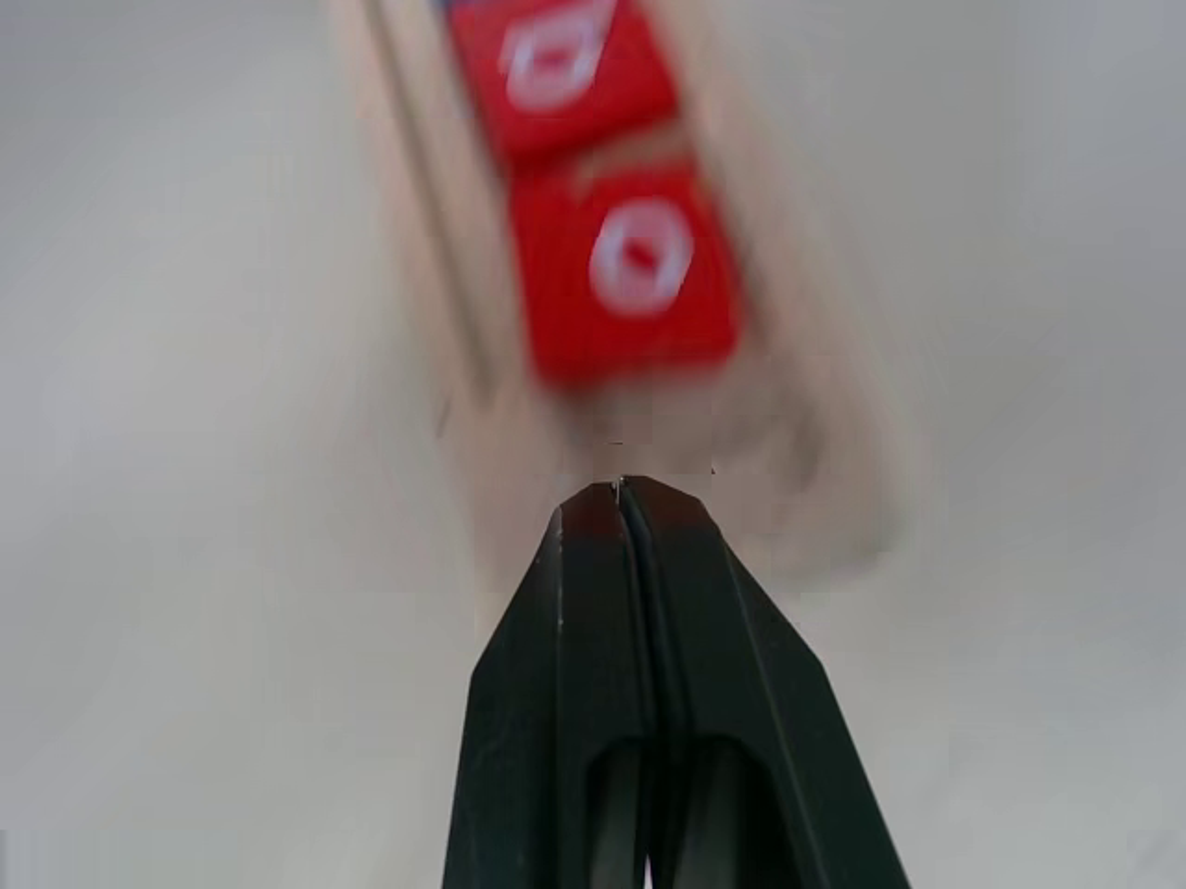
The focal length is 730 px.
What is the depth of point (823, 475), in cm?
11.0
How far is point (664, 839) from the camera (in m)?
0.06
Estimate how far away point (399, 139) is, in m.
0.14
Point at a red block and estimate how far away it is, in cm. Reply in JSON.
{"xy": [627, 276], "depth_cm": 11.6}
